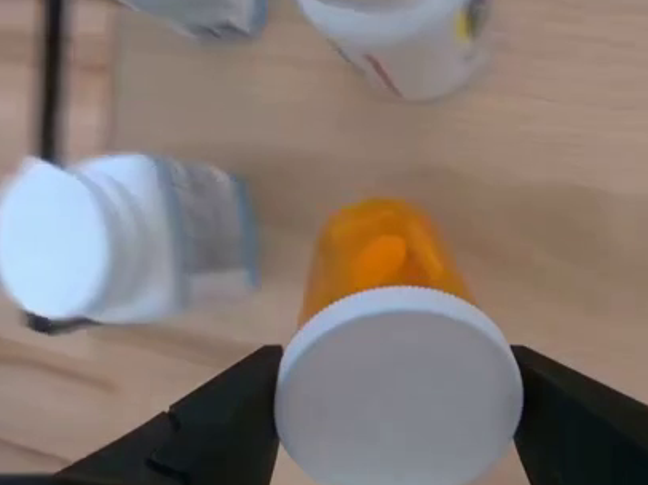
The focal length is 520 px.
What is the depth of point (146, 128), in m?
0.21
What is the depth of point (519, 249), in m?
0.18
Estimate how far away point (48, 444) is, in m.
0.44
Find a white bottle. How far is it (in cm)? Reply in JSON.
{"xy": [122, 232], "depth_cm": 13.1}
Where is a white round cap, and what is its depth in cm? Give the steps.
Position in the image: (403, 393)
Edges: (276, 394), (522, 394)
Size in the image = 522 - 276 = 246 px
Actual size: about 4.3 cm
Depth = focal length * actual size / size in the image = 520 * 4.3 / 246 = 9.1 cm
